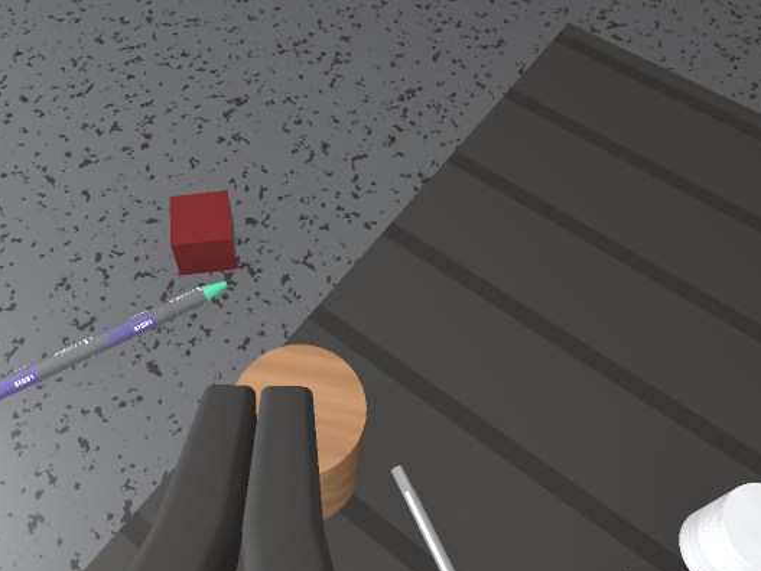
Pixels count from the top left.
Query: Tell me the gap between the fingertips and the point at [195, 219]. No need to be exact.
Result: Right now, the point at [195, 219] is 23 cm from the gripper tips.
Query: Which direction along each gripper axis, and how far, to get the fingertips on the cylinder @ [748, 539]? No need to be exact.
Result: The displacement from the fingertips to the cylinder @ [748, 539] in the end-effector frame is 15 cm to the right, 13 cm down and 9 cm forward.
Query: how far left-right is the pen relative to the hand
No need to be exact.
Result: The horizontal offset in the image from the tool tip to the pen is 10 cm to the left.
Query: You're trying to reach the block. Move left or right?
Result: The lateral correction needed for the block is to the left.
Query: How far do I need to slide sideways to line up with the cylinder @ [331, 411]? No need to be exact.
Result: Measured sideways from the fingers, the position of the cylinder @ [331, 411] is 1 cm to the right.
Query: Give me the fingertip distance to the point at [311, 148]. No need to be exact.
Result: The gap between the jaw tips and the point at [311, 148] is about 29 cm.
Query: Does the point at [85, 272] lie on the left-hand or right-hand side of the gripper?
Result: With respect to the fingers, the point at [85, 272] is located on the left.
